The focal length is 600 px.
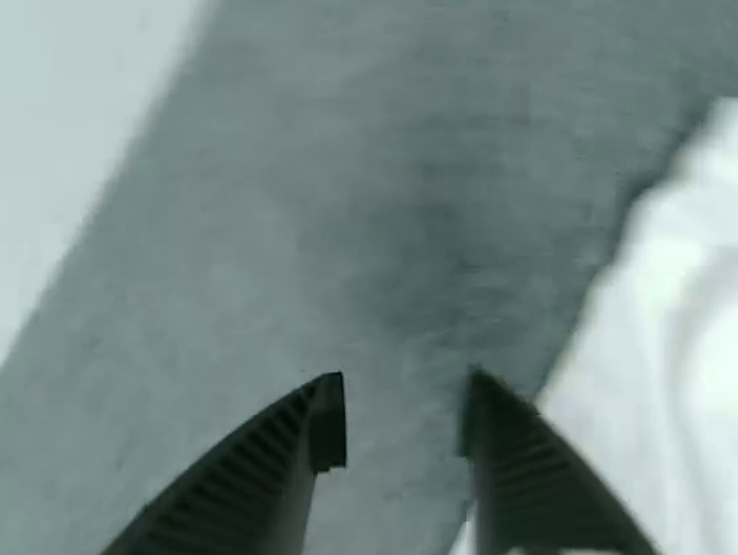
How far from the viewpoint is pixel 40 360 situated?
350mm

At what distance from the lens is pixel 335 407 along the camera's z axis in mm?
121

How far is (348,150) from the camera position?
1.012ft

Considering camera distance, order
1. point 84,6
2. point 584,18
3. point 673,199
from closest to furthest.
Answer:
point 673,199 → point 584,18 → point 84,6

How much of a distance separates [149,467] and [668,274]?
26.1 cm

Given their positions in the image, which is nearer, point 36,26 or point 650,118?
point 650,118

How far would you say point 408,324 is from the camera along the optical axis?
27.7 centimetres

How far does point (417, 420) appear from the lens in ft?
0.871

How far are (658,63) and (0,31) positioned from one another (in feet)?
1.006

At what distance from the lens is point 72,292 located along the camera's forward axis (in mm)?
353

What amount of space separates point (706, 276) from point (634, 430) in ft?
0.221

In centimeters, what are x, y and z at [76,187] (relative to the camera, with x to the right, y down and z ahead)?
(-16.6, -5.1, 34.6)

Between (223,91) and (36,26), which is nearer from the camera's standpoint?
(36,26)

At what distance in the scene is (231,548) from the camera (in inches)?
3.26

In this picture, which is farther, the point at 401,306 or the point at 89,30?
the point at 89,30

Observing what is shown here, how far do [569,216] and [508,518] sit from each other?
19.9 centimetres

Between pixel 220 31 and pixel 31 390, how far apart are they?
23.3cm

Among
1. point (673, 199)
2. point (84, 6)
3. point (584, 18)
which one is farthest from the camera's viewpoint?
point (84, 6)

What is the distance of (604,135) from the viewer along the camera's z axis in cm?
26.4

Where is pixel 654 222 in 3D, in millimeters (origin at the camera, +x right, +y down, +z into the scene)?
(118, -23, 248)

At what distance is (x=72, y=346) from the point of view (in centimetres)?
34.4

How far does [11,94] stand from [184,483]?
28.7 cm

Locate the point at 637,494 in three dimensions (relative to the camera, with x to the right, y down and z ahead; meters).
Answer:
(0.103, 0.083, 0.230)
